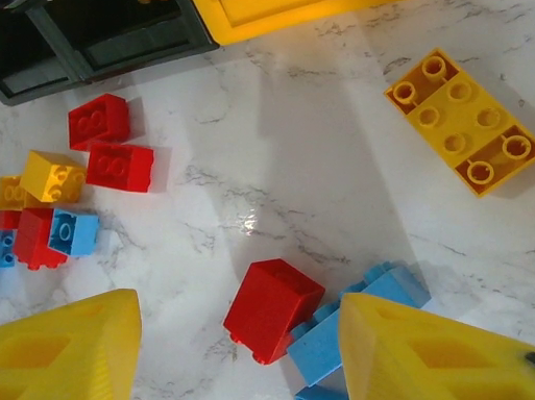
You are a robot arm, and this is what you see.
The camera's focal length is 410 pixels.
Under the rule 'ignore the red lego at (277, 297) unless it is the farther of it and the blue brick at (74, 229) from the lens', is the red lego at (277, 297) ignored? Yes
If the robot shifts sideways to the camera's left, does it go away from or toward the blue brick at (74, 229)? Toward
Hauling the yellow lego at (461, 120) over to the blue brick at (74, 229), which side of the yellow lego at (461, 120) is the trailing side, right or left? Right
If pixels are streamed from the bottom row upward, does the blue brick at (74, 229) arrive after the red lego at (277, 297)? Yes
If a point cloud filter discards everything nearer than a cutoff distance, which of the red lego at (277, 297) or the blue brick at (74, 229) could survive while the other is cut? The blue brick
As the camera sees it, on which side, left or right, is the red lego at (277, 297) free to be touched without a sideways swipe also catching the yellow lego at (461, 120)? Left
